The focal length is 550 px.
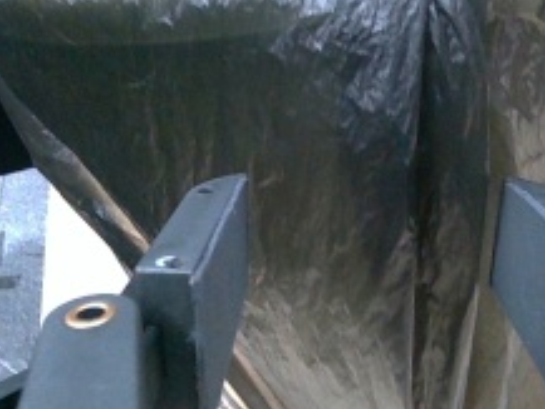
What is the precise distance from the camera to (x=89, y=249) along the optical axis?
35.7cm

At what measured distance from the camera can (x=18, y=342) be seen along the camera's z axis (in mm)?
1257

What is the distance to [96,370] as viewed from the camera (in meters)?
0.06

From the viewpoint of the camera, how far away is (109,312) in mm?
73

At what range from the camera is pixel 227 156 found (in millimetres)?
144

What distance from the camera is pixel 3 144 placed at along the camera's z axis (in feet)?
4.50

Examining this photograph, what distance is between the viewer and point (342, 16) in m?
0.10

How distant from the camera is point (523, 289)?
93mm

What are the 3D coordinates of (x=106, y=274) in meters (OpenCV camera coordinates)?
(-0.098, 0.041, 0.336)

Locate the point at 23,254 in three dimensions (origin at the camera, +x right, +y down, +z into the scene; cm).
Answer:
(-63.9, 12.8, 147.4)

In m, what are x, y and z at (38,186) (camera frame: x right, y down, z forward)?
(-0.688, -0.055, 1.677)

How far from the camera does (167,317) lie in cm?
7.8

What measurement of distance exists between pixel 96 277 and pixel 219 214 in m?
0.27
